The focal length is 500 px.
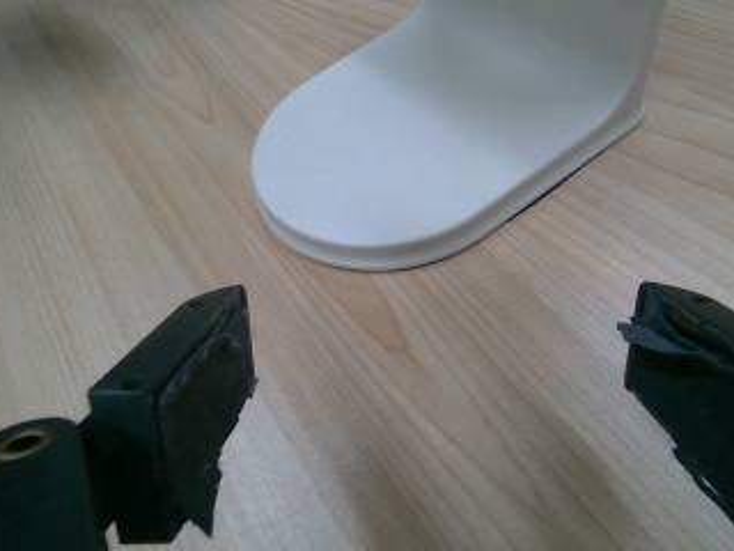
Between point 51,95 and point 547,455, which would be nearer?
point 547,455

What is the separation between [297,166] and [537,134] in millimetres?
80

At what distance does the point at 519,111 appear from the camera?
16.2cm

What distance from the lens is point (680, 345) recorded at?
0.08 meters

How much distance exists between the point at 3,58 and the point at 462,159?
0.29m

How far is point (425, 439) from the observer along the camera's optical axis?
0.400 ft

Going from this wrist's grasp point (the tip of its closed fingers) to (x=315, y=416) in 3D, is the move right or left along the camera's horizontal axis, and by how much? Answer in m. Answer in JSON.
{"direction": "left", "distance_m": 0.029}

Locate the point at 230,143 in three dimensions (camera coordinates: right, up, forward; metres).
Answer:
(-0.055, 0.054, 0.206)

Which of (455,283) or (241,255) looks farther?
(241,255)

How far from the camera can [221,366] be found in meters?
0.08

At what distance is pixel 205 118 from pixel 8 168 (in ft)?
0.30

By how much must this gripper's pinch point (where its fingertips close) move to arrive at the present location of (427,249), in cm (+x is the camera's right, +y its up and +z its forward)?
(0.3, 1.4, 3.4)

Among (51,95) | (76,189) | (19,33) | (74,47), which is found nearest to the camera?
(76,189)

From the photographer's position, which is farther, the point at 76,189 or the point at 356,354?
the point at 76,189

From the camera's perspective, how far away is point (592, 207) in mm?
149

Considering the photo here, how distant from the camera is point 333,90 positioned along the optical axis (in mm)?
192

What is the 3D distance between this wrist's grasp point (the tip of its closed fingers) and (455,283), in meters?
0.04

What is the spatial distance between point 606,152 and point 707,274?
0.05m

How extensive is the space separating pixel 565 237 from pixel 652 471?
6.7cm

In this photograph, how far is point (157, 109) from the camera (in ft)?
0.76

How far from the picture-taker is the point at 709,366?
0.226 ft

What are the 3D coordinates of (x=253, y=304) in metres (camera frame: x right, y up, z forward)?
(-0.035, -0.009, 0.157)

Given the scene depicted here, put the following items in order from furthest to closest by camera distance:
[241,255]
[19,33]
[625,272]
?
[19,33] → [241,255] → [625,272]

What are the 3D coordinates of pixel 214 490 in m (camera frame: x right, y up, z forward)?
(-0.023, -0.032, 0.076)

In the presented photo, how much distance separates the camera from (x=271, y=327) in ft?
0.49

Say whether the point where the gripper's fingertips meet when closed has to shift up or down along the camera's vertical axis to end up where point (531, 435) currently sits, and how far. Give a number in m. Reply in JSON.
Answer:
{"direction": "down", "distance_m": 0.032}

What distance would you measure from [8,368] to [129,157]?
95 mm
